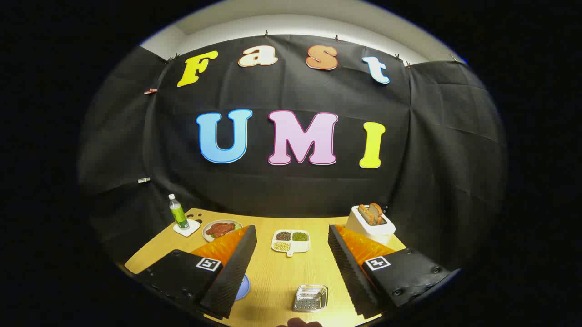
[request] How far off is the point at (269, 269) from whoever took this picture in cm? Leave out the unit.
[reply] 39.7
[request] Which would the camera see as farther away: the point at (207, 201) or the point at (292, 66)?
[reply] point at (207, 201)
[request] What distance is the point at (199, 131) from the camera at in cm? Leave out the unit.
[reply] 70.7
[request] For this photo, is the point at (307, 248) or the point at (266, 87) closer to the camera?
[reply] point at (307, 248)
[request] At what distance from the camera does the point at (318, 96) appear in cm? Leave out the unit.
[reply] 72.2
